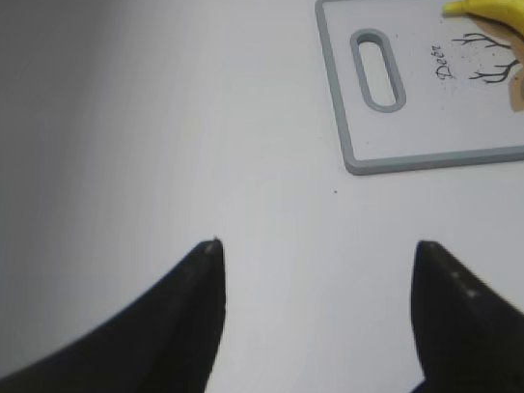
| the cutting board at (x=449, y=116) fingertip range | 34 cm |
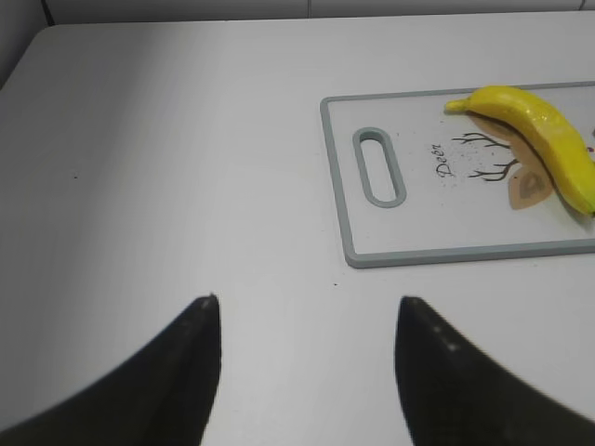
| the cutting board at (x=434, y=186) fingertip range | 35 cm |
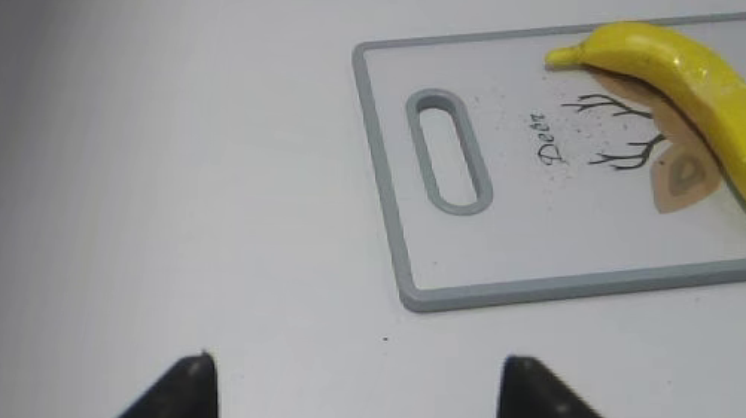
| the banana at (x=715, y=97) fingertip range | 42 cm |
